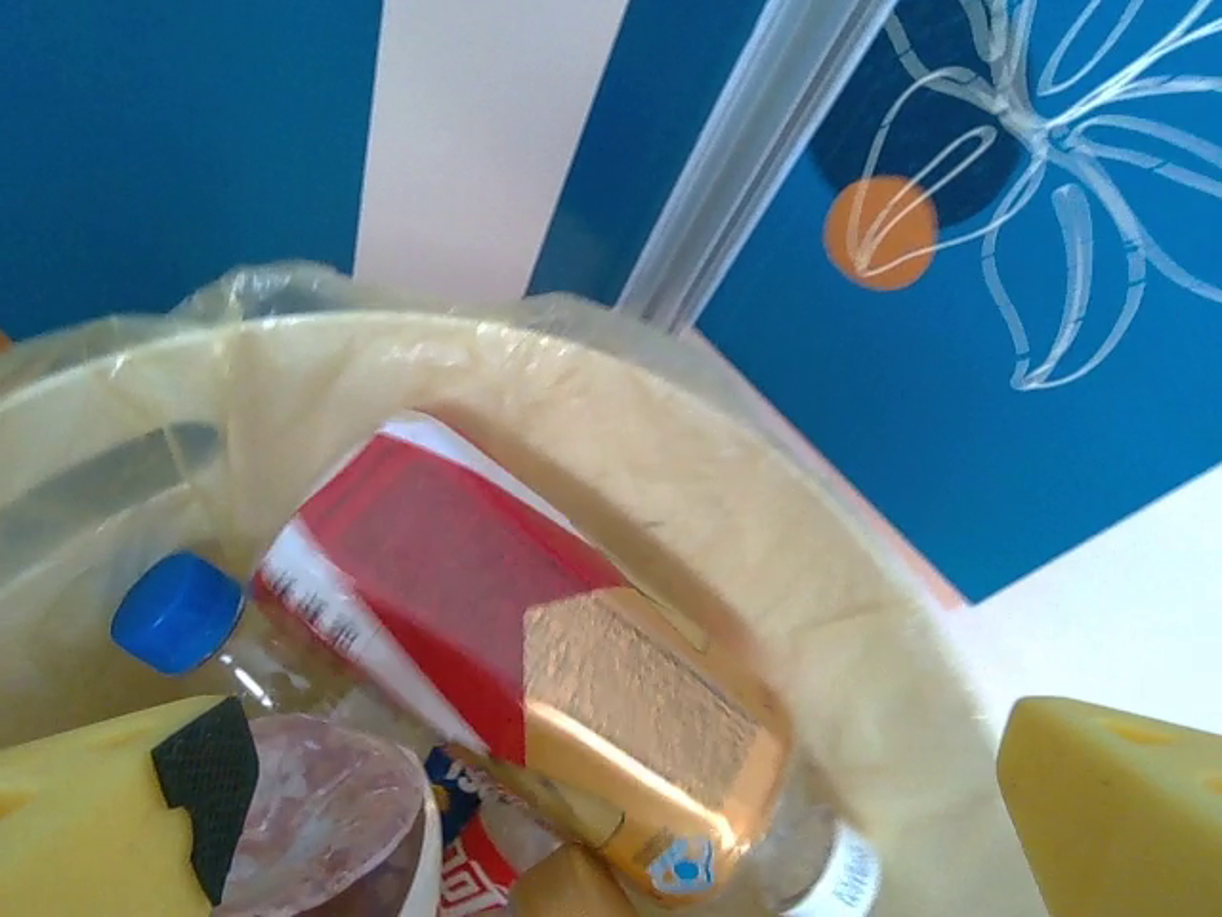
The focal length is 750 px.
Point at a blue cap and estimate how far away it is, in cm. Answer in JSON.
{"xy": [176, 612], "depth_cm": 20.0}
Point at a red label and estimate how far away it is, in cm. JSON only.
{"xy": [430, 574], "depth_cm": 17.6}
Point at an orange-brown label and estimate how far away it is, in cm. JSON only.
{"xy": [659, 717], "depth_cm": 17.9}
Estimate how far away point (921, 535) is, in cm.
45.6
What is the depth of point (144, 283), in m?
0.215
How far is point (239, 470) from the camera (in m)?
0.209
